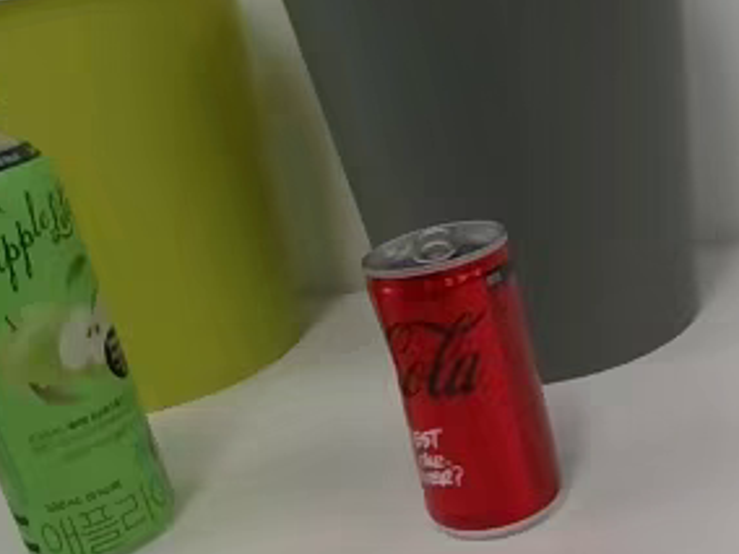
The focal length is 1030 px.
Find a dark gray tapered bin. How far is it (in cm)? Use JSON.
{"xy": [537, 48], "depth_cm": 42.7}
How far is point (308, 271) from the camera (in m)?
0.711
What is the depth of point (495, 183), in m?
0.452
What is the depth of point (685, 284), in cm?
50.8
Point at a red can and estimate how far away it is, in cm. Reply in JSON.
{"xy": [454, 326], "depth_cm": 33.9}
